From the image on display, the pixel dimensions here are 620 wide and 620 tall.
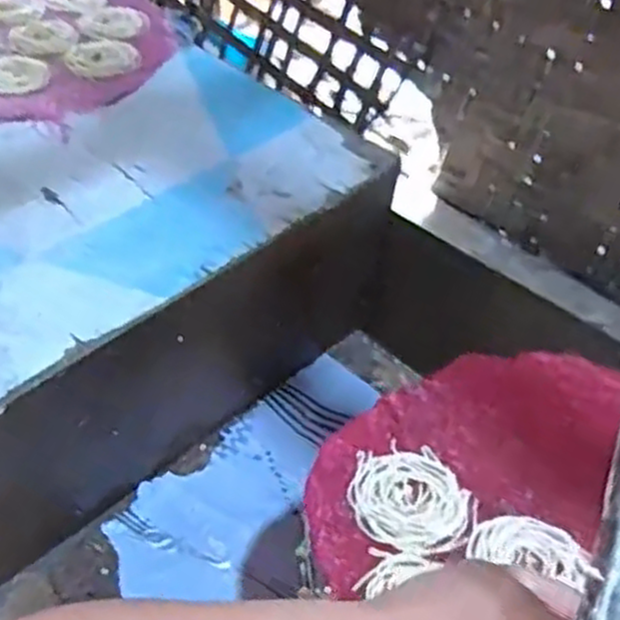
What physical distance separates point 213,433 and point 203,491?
0.249ft

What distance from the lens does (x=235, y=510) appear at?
2.400 feet

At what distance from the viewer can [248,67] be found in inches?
39.97

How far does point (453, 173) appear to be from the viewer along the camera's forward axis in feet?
3.16

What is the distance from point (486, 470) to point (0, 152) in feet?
1.73

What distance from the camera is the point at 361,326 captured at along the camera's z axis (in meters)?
0.91

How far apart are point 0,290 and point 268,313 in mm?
285

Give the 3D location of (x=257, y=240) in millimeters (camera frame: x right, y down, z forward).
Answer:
(-49, -59, 655)

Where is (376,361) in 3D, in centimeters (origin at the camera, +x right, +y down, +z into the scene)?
(7.2, 6.3, 91.0)

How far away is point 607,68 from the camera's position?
785mm

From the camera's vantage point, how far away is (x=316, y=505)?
0.51 metres

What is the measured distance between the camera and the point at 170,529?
2.300 feet

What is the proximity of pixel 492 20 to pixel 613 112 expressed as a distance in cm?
15.4

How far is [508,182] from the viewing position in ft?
3.02

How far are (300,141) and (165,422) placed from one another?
0.31m

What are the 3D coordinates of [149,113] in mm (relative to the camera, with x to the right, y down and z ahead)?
(-173, -206, 788)

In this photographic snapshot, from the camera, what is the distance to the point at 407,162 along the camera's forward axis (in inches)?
41.70

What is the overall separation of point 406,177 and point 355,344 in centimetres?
27.6
